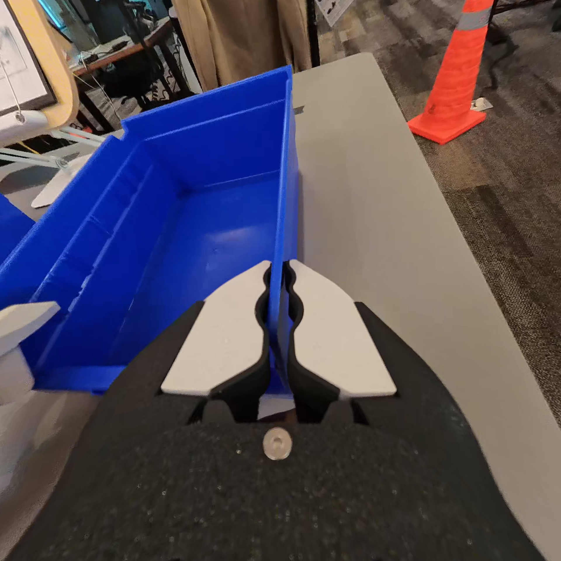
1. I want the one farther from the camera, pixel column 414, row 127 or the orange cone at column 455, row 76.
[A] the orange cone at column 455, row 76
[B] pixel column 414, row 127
[B]
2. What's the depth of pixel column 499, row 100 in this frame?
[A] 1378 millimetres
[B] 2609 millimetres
[A]
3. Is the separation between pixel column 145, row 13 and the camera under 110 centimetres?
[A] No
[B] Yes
[A]
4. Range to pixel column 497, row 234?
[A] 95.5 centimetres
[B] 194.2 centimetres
[A]
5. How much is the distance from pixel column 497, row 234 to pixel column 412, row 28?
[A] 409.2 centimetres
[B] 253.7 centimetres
[B]
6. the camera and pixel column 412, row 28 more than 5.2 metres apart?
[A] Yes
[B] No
[B]
